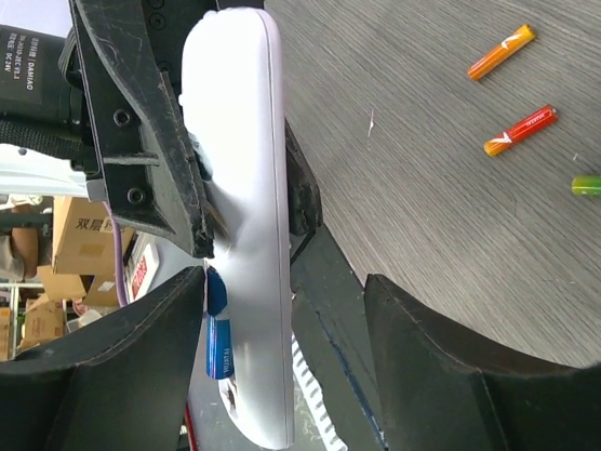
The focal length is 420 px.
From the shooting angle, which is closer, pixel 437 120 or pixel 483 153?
pixel 483 153

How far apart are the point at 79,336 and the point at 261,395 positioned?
0.228 feet

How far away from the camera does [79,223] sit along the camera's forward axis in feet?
2.739

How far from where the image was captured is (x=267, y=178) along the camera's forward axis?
107mm

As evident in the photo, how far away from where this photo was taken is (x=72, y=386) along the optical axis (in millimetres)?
60

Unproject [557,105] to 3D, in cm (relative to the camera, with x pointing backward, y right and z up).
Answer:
(-24.5, 14.8, 6.9)

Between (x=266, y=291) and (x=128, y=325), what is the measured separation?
41 millimetres

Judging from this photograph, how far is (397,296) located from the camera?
0.378 ft

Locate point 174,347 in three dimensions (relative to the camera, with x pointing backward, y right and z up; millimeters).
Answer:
(-111, -33, -32)

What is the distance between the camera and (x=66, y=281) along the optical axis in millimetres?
2981

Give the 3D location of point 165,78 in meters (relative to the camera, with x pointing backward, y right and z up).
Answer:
(-0.131, -0.042, 0.046)

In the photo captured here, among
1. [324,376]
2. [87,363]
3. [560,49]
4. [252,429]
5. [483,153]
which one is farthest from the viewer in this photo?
[324,376]

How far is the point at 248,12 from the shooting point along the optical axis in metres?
0.097

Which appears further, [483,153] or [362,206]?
[362,206]

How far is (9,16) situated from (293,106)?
38.0 cm

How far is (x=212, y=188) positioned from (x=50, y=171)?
254 mm

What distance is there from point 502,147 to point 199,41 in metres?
0.217

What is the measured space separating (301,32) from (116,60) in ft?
1.243

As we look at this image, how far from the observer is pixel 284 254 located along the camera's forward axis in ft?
0.386

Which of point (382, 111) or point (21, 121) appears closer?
point (21, 121)

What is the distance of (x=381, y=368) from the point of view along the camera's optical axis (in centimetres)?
12.2

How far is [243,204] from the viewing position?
10.9 centimetres

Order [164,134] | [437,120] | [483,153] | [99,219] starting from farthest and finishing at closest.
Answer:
1. [99,219]
2. [437,120]
3. [483,153]
4. [164,134]
